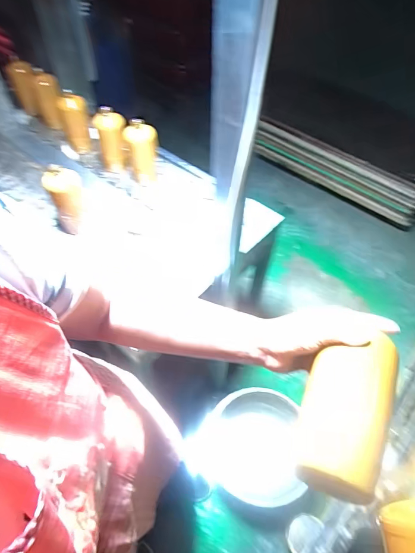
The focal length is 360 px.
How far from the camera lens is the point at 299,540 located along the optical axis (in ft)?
3.547

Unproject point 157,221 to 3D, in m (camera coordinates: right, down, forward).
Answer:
(-0.136, -0.150, 0.989)

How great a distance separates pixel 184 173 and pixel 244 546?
1.189 meters

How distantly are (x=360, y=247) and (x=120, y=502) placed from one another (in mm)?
1798

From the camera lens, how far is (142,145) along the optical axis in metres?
1.004

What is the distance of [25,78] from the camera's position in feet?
3.940

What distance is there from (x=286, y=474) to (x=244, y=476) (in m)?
0.149

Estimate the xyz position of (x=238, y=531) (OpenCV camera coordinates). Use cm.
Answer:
(10.0, 82.0, 116.3)

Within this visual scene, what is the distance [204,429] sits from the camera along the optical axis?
137.9 cm

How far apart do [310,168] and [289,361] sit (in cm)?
181.3

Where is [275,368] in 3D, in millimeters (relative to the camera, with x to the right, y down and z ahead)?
(81, 109, 431)

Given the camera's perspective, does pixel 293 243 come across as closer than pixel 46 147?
No

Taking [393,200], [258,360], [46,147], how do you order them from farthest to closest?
[393,200] → [46,147] → [258,360]

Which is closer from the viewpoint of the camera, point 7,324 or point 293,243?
point 7,324

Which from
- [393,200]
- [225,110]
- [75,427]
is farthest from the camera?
[393,200]

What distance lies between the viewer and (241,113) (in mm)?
490

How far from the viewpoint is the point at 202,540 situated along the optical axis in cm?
116.5

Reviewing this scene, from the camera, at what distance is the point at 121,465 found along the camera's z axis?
0.427 m

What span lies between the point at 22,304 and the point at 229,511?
1.240 metres

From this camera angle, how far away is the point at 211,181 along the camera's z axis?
44.22 inches

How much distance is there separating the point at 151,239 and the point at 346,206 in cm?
148.9

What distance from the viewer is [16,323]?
23.7cm

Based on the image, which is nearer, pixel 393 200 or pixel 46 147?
pixel 46 147
